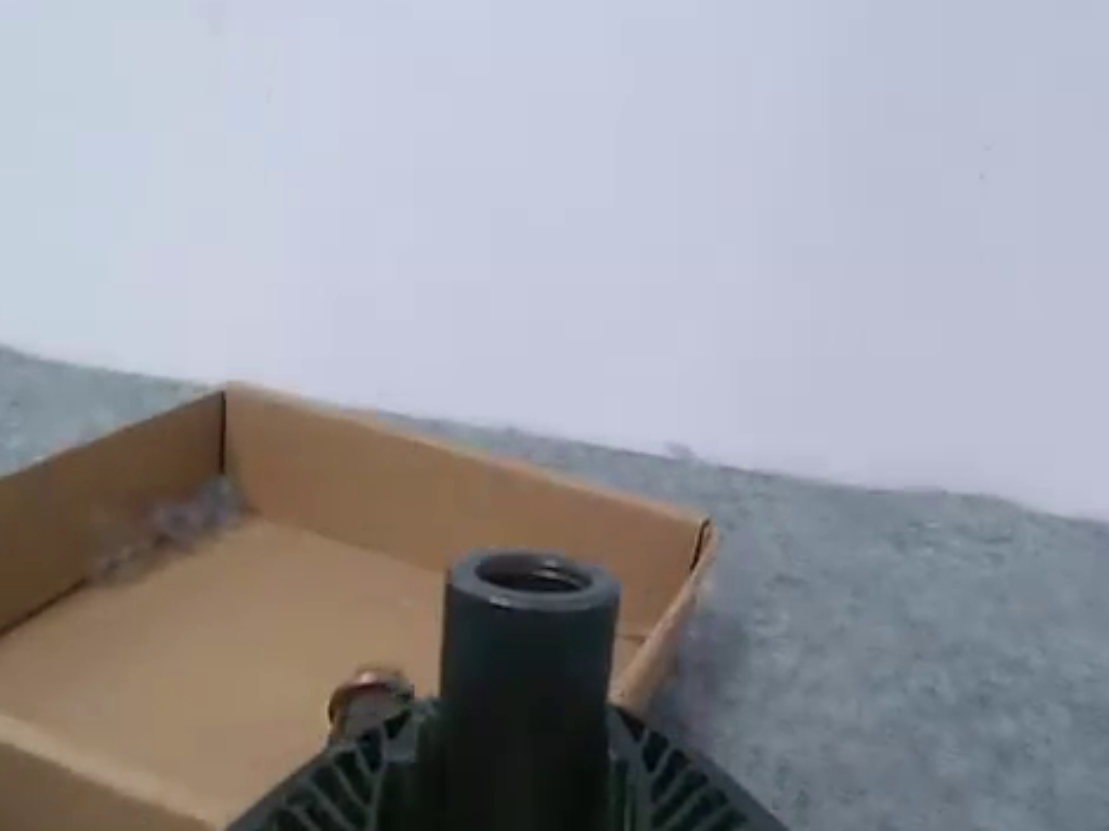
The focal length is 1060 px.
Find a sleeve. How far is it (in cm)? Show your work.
Position in the image: (526, 709)
Endpoints: (435, 722), (608, 735)
Span in the image = sqrt((608 - 435)^2 + (735 - 722)^2) = 173 px
True span: about 1.9 cm
Depth = focal length * true span / span in the image = 1060 * 1.9 / 173 = 11.6 cm
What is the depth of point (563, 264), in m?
0.44
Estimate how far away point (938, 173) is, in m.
0.40
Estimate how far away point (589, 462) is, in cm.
46.6
